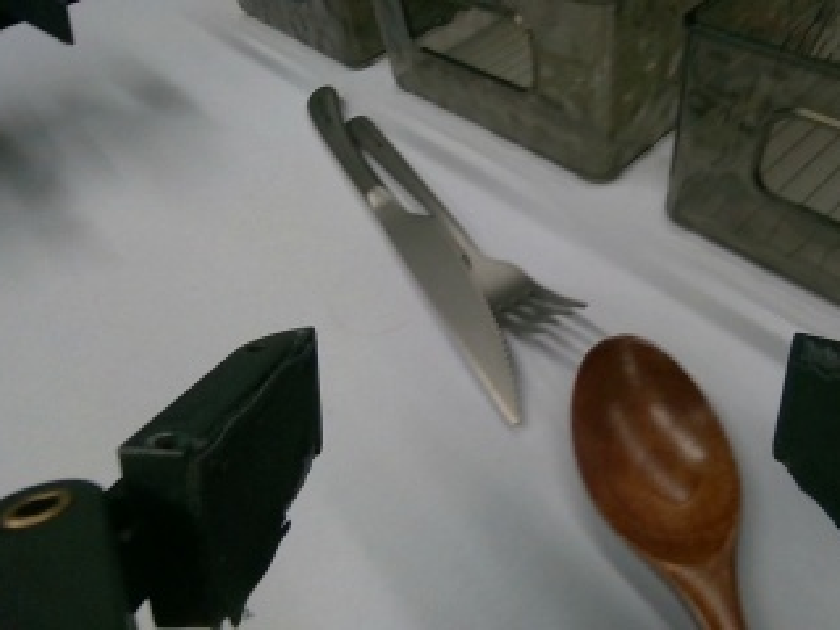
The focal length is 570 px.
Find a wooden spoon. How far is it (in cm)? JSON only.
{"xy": [660, 460], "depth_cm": 14.8}
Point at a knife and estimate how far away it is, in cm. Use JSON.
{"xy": [442, 276], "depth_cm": 21.4}
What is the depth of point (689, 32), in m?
0.170
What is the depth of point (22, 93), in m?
0.381
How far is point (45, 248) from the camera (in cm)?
27.0
